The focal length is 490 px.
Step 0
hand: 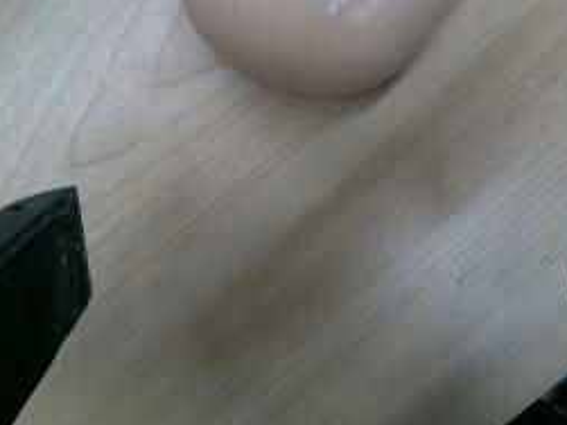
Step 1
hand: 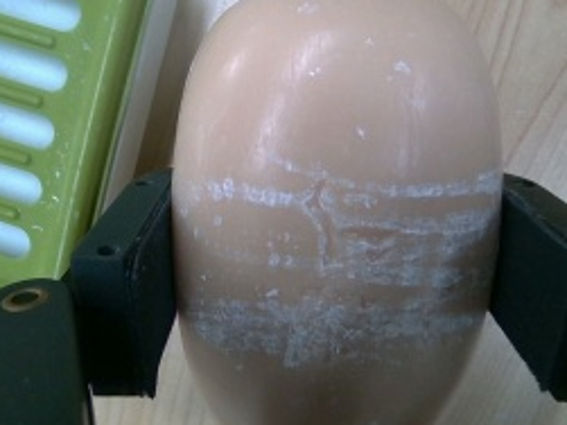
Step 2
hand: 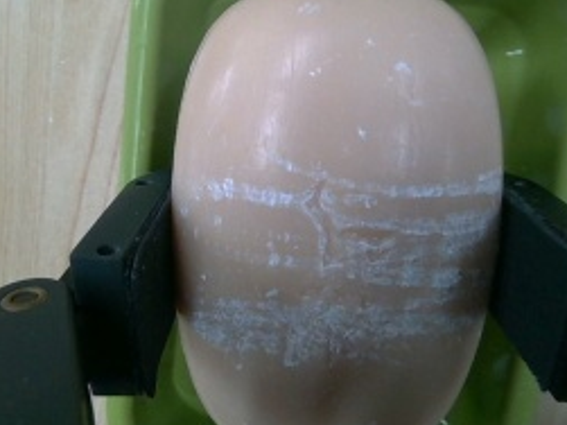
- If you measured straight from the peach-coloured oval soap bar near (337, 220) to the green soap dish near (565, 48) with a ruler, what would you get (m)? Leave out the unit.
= 0.06
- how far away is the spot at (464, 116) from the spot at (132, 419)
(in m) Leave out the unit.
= 0.10
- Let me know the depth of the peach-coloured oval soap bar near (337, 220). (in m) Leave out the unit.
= 0.07
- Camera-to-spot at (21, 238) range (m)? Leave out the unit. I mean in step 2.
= 0.15
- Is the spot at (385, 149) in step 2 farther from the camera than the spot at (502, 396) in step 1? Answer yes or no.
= no
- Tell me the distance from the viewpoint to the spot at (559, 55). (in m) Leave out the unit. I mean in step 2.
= 0.09
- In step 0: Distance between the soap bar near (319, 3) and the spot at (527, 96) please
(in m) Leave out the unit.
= 0.06
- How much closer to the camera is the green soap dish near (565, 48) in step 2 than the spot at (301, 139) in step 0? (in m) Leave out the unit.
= 0.03
